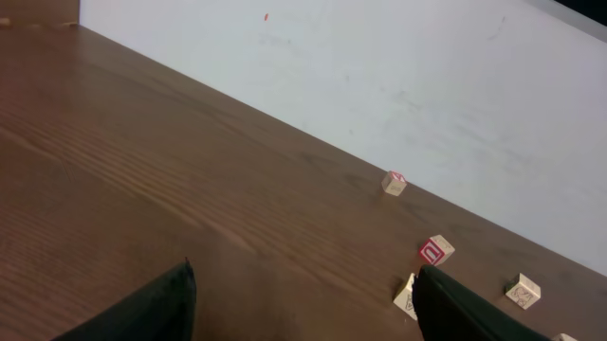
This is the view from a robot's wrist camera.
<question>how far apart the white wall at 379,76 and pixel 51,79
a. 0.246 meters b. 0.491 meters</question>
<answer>b. 0.491 meters</answer>
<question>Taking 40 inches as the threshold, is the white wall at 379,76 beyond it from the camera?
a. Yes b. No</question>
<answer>b. No</answer>
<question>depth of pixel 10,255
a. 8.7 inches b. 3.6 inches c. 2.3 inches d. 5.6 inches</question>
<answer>a. 8.7 inches</answer>
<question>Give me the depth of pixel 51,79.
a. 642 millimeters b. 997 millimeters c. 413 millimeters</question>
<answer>c. 413 millimeters</answer>
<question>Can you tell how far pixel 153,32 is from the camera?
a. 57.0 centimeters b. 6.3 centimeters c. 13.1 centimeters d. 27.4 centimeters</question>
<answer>a. 57.0 centimeters</answer>
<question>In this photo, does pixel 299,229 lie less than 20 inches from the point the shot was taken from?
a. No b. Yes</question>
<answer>b. Yes</answer>
